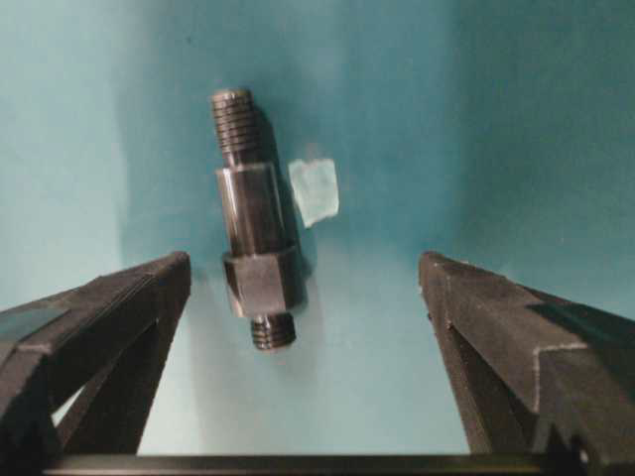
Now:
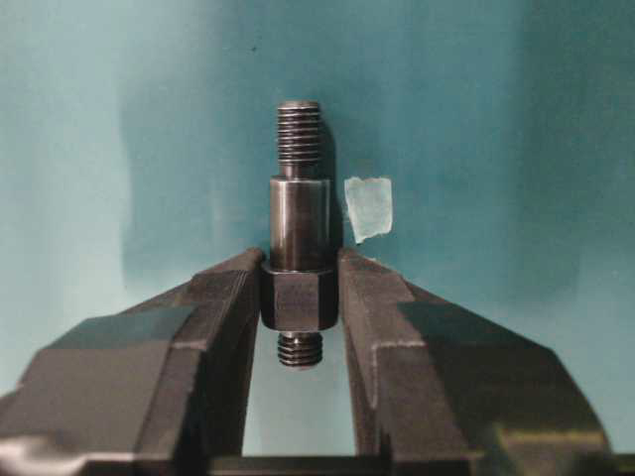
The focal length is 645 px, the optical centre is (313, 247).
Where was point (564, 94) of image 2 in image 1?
[497, 70]
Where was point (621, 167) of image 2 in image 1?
[559, 138]
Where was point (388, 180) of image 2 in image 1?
[332, 163]
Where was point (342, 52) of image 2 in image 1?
[277, 39]
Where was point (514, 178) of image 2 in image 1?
[455, 154]
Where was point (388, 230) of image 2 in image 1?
[335, 212]
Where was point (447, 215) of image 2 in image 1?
[392, 195]
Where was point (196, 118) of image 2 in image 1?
[140, 111]
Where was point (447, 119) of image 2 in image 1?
[385, 100]
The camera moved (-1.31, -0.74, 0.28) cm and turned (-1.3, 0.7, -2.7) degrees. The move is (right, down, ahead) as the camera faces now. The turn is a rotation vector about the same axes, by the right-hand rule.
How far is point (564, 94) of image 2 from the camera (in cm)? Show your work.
Same point in image 1: (497, 70)
Lens distortion: small
With the camera's turn undone = (497, 70) rotated by (1.3, -0.7, 2.7) degrees = (498, 64)
Shift in x = 498 − 564 = -66 px
Pixels from centre = 498 − 313 = 185 px
Depth = (focal length × move right − pixels from centre × move ahead) / shift = (645 × (-1.31) − 185 × 0.28) / (-66) = (-844.95 − 51.8) / (-66) = -896.75 / (-66) = 13.6 cm
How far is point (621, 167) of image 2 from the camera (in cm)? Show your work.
Same point in image 1: (559, 138)
Lens distortion: small
With the camera's turn undone = (559, 138) rotated by (1.3, -0.7, 2.7) degrees = (556, 135)
Shift in x = 556 − 621 = -65 px
Pixels from centre = 556 − 313 = 243 px
Depth = (focal length × move right − pixels from centre × move ahead) / shift = (645 × (-1.31) − 243 × 0.28) / (-65) = (-844.95 − 68.04) / (-65) = -912.99 / (-65) = 14.0 cm
